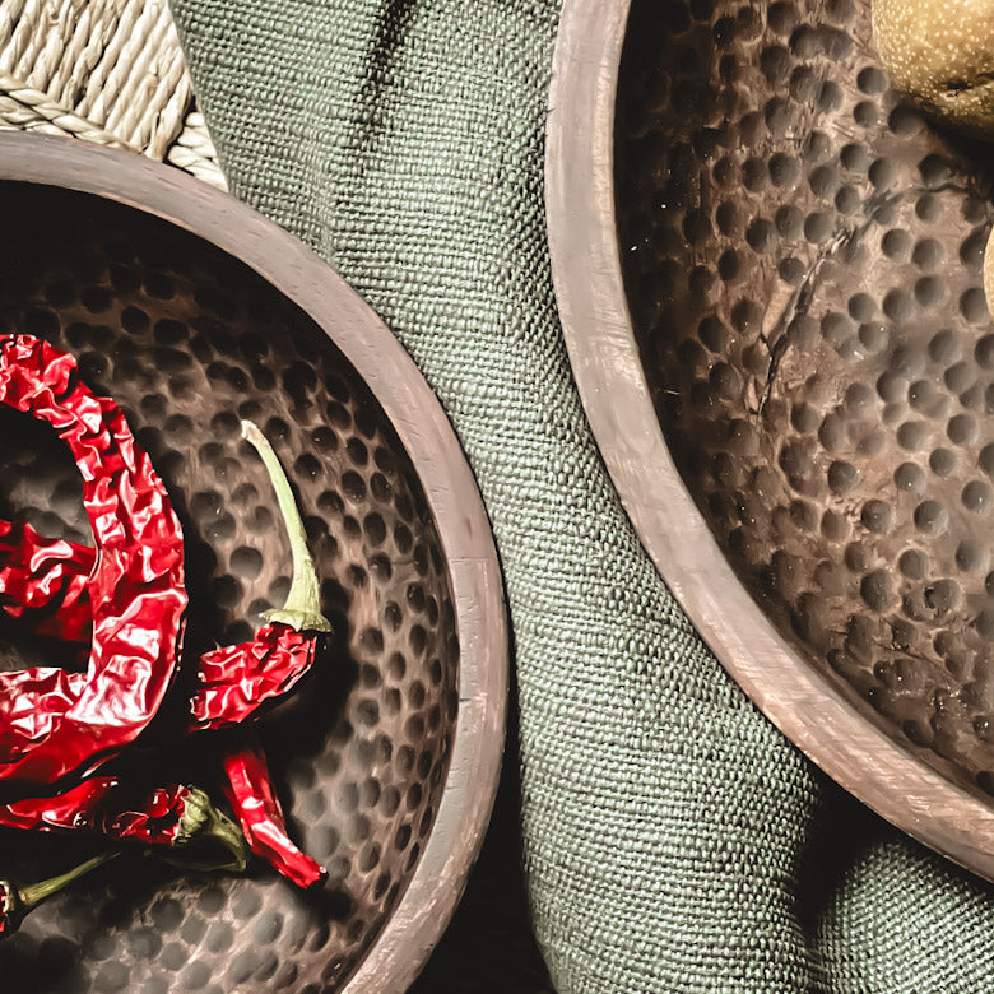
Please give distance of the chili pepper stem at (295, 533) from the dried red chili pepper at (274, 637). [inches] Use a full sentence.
The distance of the chili pepper stem at (295, 533) from the dried red chili pepper at (274, 637) is about 1.0 inches.
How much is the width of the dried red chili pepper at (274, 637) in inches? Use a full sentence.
From the image, the width of the dried red chili pepper at (274, 637) is estimated at 1.0 inches.
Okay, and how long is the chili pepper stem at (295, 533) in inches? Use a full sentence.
The overall length of the chili pepper stem at (295, 533) works out to 2.0 inches.
